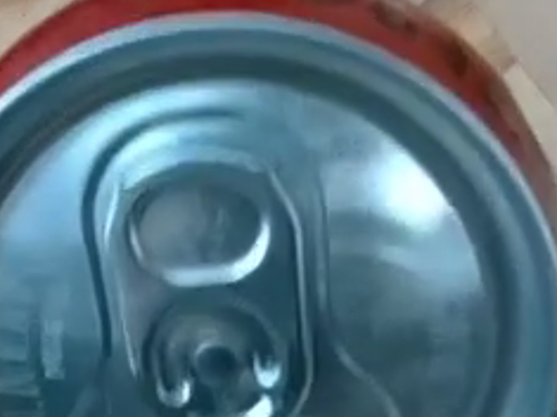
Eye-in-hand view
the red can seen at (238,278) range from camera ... 6.7 centimeters.
